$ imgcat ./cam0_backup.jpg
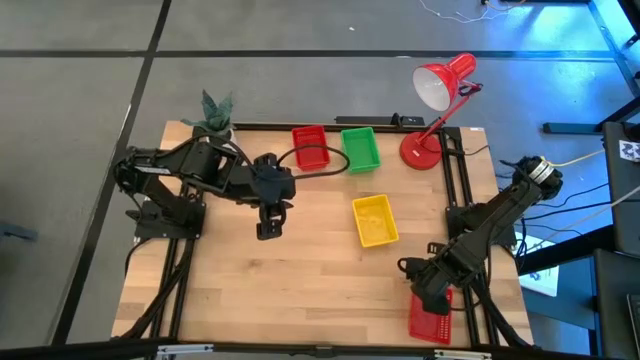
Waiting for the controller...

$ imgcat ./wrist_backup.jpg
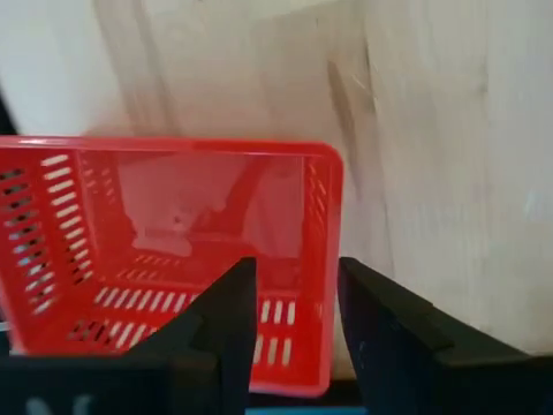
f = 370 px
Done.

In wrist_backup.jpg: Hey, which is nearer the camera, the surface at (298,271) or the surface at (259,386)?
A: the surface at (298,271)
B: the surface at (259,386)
B
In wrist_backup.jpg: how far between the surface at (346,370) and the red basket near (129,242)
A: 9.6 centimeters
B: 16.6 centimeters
B
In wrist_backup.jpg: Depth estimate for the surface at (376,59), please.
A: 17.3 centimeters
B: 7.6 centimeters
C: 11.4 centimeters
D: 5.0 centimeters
A
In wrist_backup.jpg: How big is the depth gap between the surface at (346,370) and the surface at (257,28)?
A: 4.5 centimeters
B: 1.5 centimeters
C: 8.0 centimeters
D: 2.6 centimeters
C
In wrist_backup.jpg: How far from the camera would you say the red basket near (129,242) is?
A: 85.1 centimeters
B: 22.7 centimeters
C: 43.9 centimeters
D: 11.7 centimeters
B
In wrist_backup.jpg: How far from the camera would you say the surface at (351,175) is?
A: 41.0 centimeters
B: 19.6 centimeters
B
